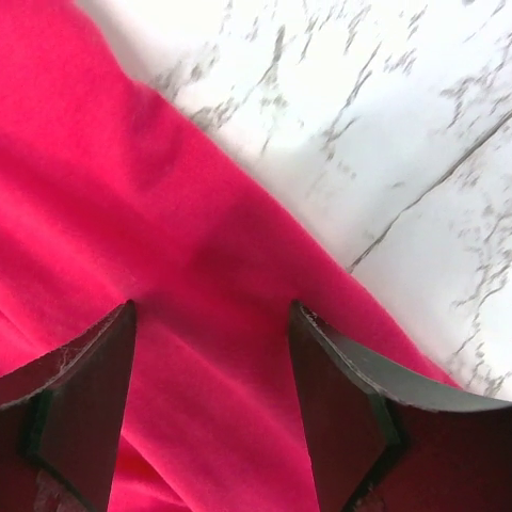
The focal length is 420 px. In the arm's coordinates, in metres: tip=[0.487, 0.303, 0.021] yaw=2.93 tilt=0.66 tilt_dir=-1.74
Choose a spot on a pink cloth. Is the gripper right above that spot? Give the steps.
Pink cloth: at (37, 192)
Going straight down, the gripper lands at: (211, 315)
Offset right in the picture ≈ -0.058 m
Offset up in the picture ≈ 0.044 m
Picture right, in the arm's axes = (cos(yaw), sin(yaw)) = (cos(2.93), sin(2.93)) = (-0.978, 0.210)
Picture up, in the arm's axes = (-sin(yaw), cos(yaw)) = (-0.210, -0.978)
Move = offset right × picture right + offset up × picture up = -0.058 × (-0.978, 0.210) + 0.044 × (-0.210, -0.978) = (0.047, -0.055) m
Goal = tip + move = (0.487, 0.303) + (0.047, -0.055) = (0.534, 0.248) m
Distance to move = √(0.047² + (-0.055)²) = 0.072 m
Lined up (within 0.02 m)? 0.072 ≥ 0.02, so no
